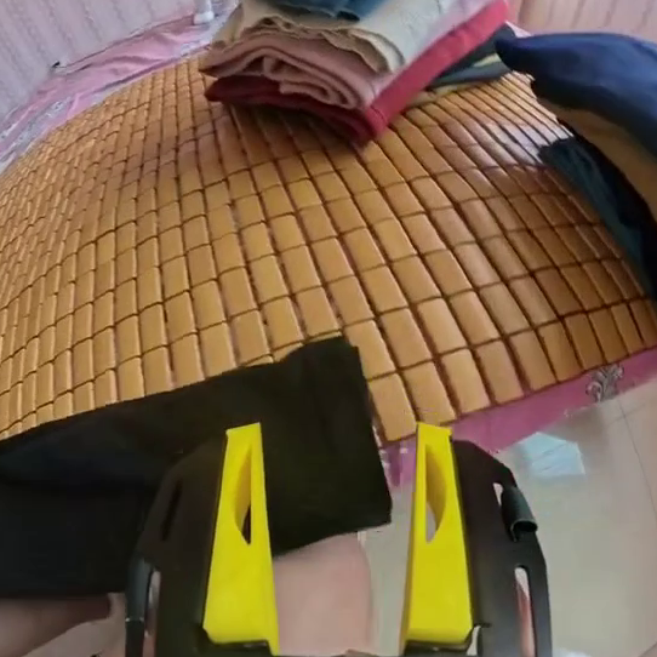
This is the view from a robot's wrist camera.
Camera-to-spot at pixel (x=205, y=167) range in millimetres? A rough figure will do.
About 395 mm
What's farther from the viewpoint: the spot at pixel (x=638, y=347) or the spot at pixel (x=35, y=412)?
The spot at pixel (x=35, y=412)
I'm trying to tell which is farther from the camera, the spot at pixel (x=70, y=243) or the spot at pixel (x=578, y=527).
The spot at pixel (x=578, y=527)
